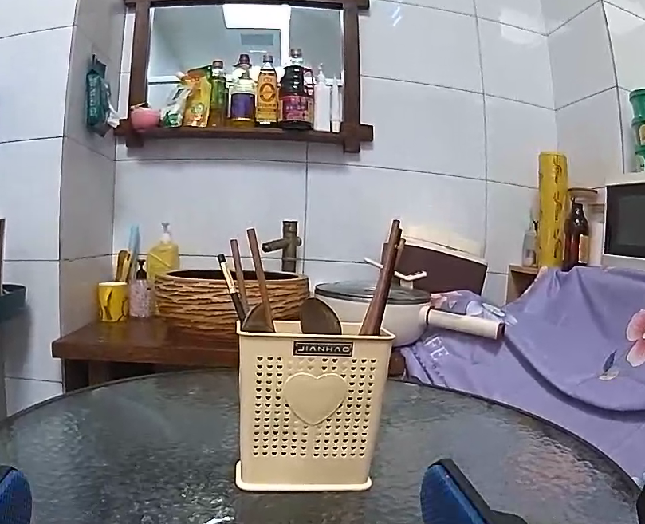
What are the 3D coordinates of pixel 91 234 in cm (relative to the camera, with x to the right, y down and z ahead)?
(-62.5, -8.6, 123.3)

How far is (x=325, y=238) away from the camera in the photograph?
1.50 m

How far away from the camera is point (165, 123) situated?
1.35 m

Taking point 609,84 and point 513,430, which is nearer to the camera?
point 513,430

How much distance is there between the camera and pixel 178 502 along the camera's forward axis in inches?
15.23

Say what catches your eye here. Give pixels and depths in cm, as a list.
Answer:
- cream holder [314,407]: 42.8 cm
- shelf bottles [269,91]: 137.7 cm

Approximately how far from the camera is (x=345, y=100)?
1.46 meters

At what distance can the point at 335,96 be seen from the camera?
1444 millimetres

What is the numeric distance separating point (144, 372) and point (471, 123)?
1.26 m

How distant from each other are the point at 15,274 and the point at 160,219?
1.690 ft

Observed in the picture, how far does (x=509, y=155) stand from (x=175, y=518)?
154.6 cm

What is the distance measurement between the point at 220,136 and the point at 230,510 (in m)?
1.21

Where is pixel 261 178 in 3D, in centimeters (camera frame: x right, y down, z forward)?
(-18.1, -25.6, 147.2)

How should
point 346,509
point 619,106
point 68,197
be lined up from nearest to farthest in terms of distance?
point 346,509
point 68,197
point 619,106

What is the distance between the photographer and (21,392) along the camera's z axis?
1.02 metres

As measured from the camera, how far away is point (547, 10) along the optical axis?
1530mm

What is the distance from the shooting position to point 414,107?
59.87 inches

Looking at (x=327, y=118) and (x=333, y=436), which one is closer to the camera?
(x=333, y=436)
